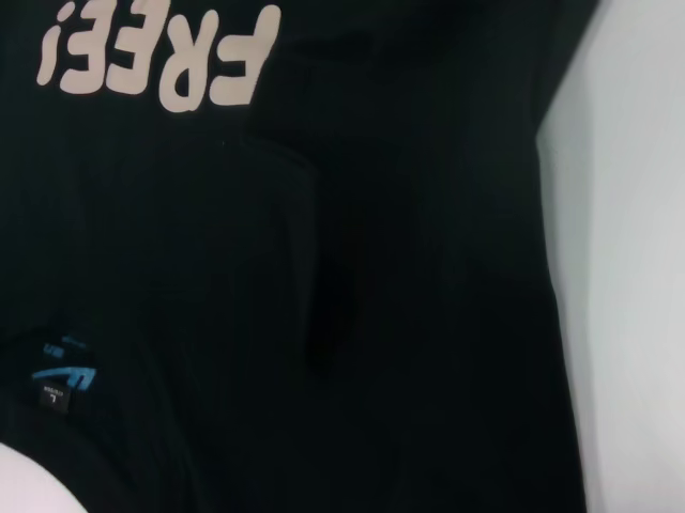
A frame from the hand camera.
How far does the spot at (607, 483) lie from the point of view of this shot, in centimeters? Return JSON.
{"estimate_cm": 20.1}
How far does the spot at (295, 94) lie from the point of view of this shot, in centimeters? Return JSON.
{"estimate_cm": 28.8}
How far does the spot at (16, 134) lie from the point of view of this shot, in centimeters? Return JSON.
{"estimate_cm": 38.6}
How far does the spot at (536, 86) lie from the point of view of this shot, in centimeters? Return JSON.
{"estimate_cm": 23.4}
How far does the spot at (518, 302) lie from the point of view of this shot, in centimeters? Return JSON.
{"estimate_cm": 22.3}
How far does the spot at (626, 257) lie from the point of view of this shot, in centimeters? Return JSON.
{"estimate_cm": 20.9}
